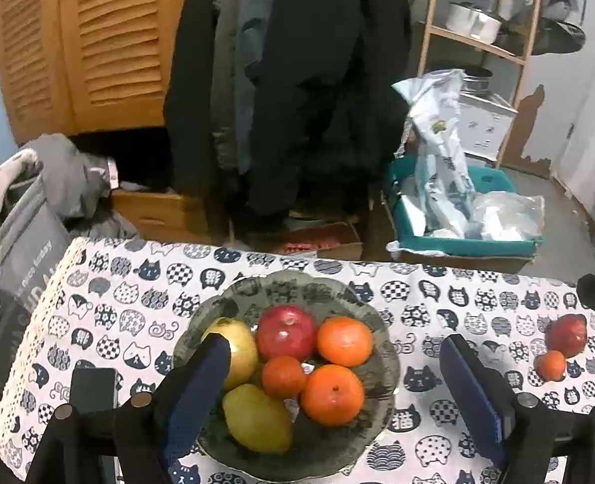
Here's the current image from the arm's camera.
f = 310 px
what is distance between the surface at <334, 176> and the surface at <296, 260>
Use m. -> approx. 0.287 m
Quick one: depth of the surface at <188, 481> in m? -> approx. 0.234 m
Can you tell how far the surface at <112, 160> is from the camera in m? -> approx. 0.806 m
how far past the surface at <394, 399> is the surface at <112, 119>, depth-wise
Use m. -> approx. 0.349 m
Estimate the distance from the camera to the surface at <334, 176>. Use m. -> approx. 0.653 m
